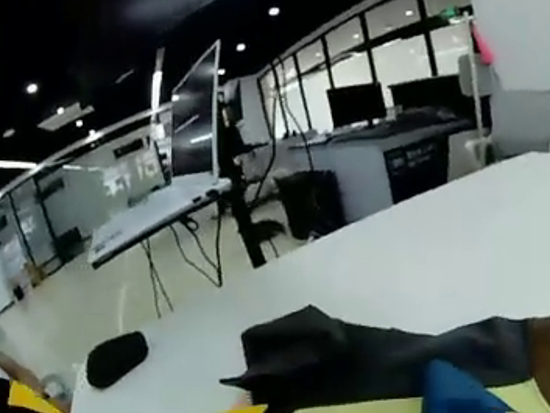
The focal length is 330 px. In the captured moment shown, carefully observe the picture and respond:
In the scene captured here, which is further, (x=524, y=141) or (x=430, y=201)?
(x=524, y=141)

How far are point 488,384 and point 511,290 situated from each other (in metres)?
0.13

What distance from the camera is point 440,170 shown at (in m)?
2.09

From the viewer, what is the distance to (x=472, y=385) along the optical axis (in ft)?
0.47

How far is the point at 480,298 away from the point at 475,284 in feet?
0.09

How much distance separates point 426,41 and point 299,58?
2.79 meters

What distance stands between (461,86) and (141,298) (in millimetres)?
3248

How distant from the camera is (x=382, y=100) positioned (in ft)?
9.16

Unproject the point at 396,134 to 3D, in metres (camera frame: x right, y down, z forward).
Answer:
(0.747, -0.478, 1.978)

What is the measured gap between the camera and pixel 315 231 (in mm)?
2540

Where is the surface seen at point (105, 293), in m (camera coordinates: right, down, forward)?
(-2.030, 0.861, 3.367)

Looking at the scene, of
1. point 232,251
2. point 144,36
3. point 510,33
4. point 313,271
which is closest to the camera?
point 313,271

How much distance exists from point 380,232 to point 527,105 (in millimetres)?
2009

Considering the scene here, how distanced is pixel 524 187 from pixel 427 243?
0.957 feet

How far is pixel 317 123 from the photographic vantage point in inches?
217.84

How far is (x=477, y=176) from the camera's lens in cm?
63.1

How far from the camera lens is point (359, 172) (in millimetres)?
2186

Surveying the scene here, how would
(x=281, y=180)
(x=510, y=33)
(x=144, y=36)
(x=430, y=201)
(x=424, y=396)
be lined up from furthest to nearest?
(x=144, y=36) → (x=281, y=180) → (x=510, y=33) → (x=430, y=201) → (x=424, y=396)

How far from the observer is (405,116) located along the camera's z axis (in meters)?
2.23

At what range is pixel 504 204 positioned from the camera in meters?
0.45

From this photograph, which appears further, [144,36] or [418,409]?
[144,36]

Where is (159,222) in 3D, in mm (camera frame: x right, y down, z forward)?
(-183, 17, 496)
